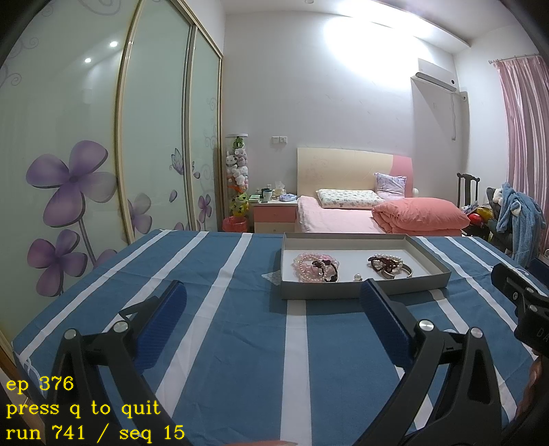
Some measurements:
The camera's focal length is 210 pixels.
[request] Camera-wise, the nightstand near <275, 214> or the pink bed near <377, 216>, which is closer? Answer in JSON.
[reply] {"estimate": "pink bed"}
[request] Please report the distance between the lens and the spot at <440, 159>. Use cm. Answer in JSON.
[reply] {"estimate_cm": 216}
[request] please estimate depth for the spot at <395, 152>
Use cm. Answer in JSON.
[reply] {"estimate_cm": 220}
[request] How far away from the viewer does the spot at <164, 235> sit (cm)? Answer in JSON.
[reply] {"estimate_cm": 56}
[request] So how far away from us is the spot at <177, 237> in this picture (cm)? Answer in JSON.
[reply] {"estimate_cm": 55}
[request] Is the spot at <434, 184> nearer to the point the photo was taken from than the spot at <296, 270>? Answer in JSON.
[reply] {"estimate": false}
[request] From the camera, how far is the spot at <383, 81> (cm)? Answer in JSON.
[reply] {"estimate_cm": 193}
